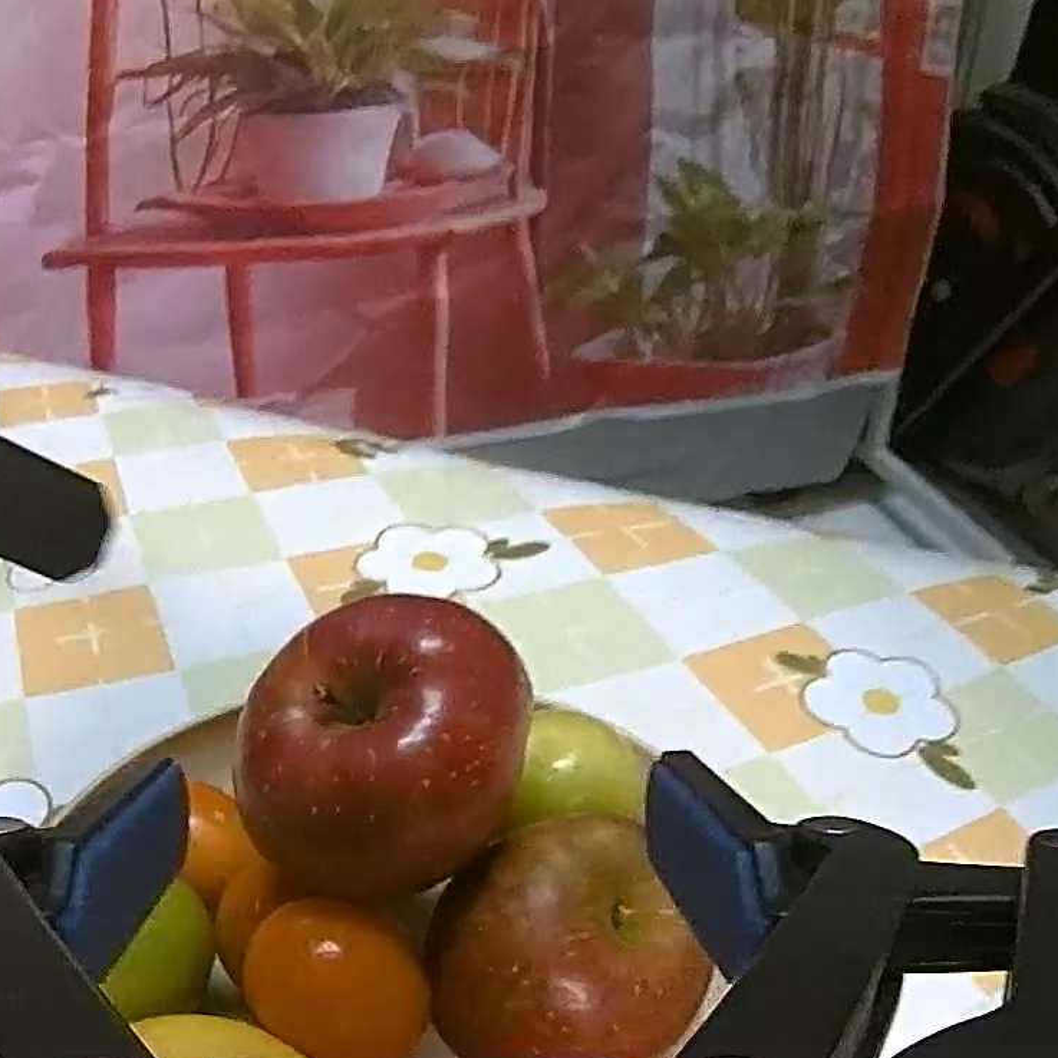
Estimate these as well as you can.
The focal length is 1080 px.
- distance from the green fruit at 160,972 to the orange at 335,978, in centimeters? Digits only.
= 4.9
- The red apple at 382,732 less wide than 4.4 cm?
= no
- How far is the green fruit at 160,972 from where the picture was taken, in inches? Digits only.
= 8.7
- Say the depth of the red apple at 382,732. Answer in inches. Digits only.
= 8.1
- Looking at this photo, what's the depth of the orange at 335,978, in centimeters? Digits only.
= 19.8
